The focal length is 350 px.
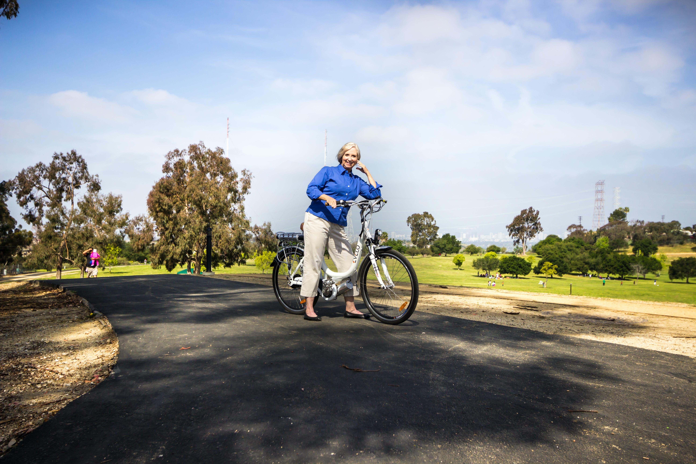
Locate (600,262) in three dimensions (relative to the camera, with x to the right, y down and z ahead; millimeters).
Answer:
(52374, 6287, 73250)

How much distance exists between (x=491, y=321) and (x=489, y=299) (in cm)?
256

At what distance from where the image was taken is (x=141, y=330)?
3.46 meters

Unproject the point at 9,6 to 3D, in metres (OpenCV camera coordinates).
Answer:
(-7.60, -5.06, 7.91)

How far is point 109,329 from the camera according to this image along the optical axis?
360 centimetres

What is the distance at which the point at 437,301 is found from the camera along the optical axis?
5965 mm

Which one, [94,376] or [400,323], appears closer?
[94,376]

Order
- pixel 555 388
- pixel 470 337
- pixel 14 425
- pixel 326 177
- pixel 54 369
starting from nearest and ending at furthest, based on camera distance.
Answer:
pixel 14 425 → pixel 555 388 → pixel 54 369 → pixel 470 337 → pixel 326 177

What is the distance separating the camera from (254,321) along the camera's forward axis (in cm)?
384

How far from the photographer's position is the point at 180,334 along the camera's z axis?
3.32 m

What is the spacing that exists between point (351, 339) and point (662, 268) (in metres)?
101

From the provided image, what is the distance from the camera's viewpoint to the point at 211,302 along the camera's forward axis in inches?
203

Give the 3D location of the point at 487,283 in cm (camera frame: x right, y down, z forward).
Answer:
(2468, 910, 6231)

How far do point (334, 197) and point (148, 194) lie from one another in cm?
3594

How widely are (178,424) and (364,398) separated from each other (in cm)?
94

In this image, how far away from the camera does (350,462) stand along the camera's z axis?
1.40m

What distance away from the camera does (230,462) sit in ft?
4.58

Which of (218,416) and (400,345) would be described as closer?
(218,416)

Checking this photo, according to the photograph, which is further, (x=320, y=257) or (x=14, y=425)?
(x=320, y=257)

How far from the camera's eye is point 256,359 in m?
2.60

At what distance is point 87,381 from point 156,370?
0.40 metres

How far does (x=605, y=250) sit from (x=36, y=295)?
97457 mm

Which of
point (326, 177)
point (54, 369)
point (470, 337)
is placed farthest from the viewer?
point (326, 177)
